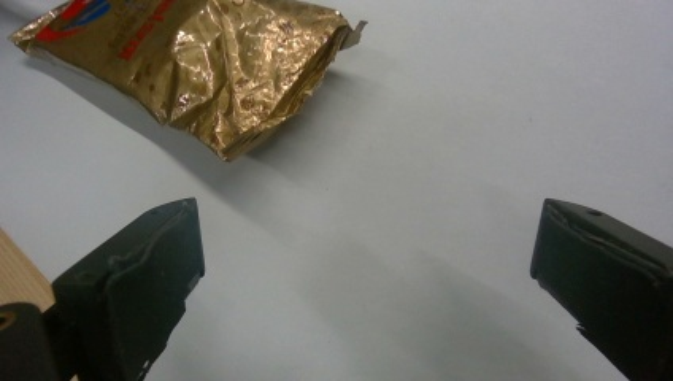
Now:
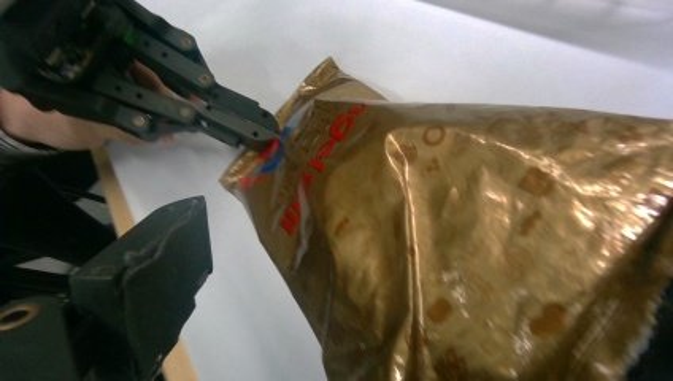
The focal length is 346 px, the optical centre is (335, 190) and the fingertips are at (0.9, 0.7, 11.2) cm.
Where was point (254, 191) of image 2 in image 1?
[70, 41]
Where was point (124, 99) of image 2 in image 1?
out of view
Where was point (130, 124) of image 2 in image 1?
out of view
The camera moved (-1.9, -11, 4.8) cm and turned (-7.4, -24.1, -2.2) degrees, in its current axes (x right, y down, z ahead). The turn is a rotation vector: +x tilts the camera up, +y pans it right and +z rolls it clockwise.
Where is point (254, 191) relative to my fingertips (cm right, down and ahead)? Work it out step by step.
Match in image 1: (70, 41)
Lens distortion: small
With the camera's turn undone = (70, 41) rotated by (7.4, 24.1, 2.2) degrees = (250, 13)
Disparity in y = 13 - 191 = -178 px
Pixels from centre = 13 - 190 = -177 px
Depth = (focal length · move down - pixels from centre · move ahead) / disparity = (346 · (-11) - (-177) · 4.8) / (-178) = (-3806 - (-849.6)) / (-178) = -2956.4 / (-178) = 16.6 cm
Right of the camera = (x - centre x) · depth / focal length = (254 - 335) · 16.6 / 346 = -3.9 cm
Down from the camera = (y - centre y) · depth / focal length = (191 - 190) · 16.6 / 346 = 0.0 cm
From the fingertips = (right, down, depth) - fingertips = (-3.9, 0.0, 16.6) - (0.9, 0.7, 11.2) = (-4.8, -0.7, 5.4) cm
Is that point where the fingertips would close? no
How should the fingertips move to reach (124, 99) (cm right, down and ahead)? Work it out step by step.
Match in image 1: out of view, so can't triangulate
Estimated depth ≈ 16.6 cm
Right of the camera = (x - centre x) · depth / focal length = (124 - 335) · 16.6 / 346 = -10.1 cm
Down from the camera = (y - centre y) · depth / focal length = (99 - 190) · 16.6 / 346 = -4.4 cm
From the fingertips = (right, down, depth) - fingertips = (-10.1, -4.4, 16.6) - (0.9, 0.7, 11.2) = (-11.0, -5.1, 5.4) cm
Is that point where the fingertips would close? no
